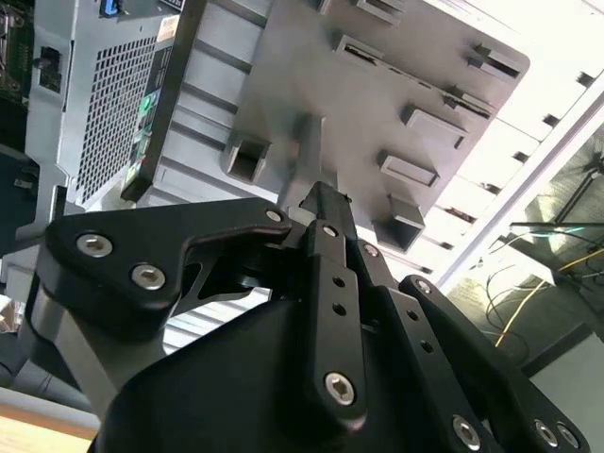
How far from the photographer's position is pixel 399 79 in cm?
32.3

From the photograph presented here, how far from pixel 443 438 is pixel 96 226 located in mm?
79

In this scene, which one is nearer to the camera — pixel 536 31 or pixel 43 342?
pixel 43 342

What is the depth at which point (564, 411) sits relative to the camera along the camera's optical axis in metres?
1.55

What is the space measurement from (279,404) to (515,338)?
1898mm

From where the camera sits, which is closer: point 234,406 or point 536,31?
point 234,406

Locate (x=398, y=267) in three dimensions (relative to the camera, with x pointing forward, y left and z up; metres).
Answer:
(0.441, -0.116, -0.052)

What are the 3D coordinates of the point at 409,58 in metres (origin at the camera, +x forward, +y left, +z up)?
(0.313, -0.091, 0.139)

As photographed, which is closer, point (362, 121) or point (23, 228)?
point (23, 228)

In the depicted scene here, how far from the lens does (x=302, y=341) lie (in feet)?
0.25

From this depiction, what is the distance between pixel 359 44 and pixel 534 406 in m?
0.27

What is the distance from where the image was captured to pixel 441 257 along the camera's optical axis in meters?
0.43

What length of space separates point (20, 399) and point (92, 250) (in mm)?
1244

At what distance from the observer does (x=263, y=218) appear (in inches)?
4.46

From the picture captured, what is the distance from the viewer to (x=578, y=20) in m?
0.30

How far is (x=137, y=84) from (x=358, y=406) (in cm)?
27.1

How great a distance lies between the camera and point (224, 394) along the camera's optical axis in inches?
2.45

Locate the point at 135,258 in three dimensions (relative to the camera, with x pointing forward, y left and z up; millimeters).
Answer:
(77, 34, -7)

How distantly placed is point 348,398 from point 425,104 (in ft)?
1.04

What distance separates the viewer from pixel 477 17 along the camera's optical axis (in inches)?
11.85

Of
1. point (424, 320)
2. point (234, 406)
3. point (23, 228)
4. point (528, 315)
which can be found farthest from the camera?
point (528, 315)

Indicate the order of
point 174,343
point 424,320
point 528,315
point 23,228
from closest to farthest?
point 424,320, point 23,228, point 174,343, point 528,315

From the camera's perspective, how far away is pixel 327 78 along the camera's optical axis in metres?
0.33
